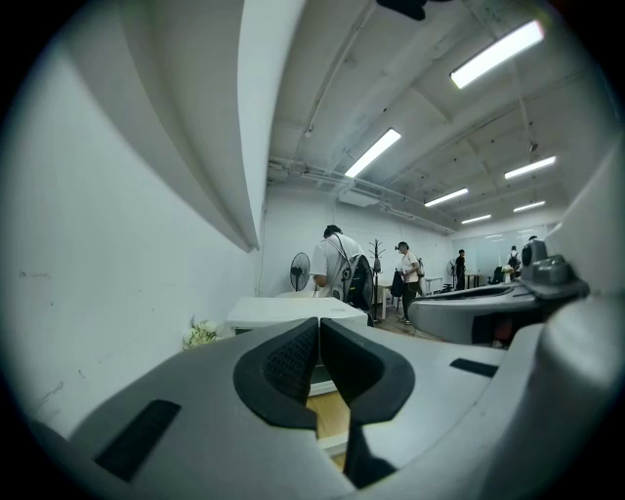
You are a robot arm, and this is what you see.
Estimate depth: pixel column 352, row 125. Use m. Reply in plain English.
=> The camera sees pixel column 352, row 125 at a depth of 1.81 metres.
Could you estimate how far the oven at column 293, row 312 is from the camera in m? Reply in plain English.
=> Looking through the camera, the oven at column 293, row 312 is about 0.44 metres away.
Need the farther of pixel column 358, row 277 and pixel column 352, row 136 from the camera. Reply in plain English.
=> Between pixel column 358, row 277 and pixel column 352, row 136, the object deeper in the scene is pixel column 352, row 136.
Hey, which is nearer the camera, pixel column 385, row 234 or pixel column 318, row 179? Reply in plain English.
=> Of pixel column 385, row 234 and pixel column 318, row 179, nearest the camera position is pixel column 318, row 179.
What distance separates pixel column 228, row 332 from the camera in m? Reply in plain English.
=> Along the camera's viewing axis, pixel column 228, row 332 is 0.31 metres out.
